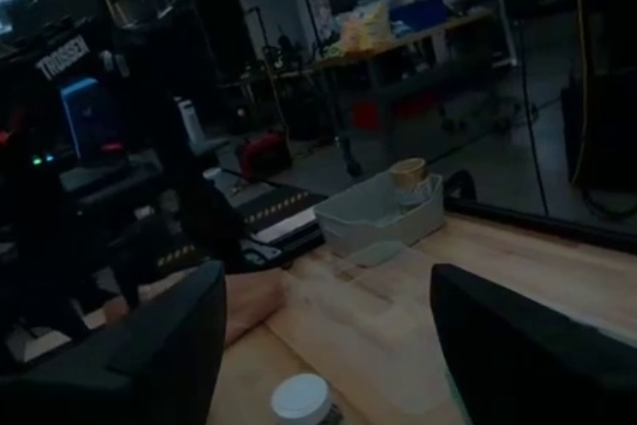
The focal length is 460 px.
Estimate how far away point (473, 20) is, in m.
3.361
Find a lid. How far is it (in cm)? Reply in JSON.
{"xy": [299, 401], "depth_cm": 34.6}
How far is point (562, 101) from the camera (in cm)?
250.0
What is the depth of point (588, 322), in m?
0.481
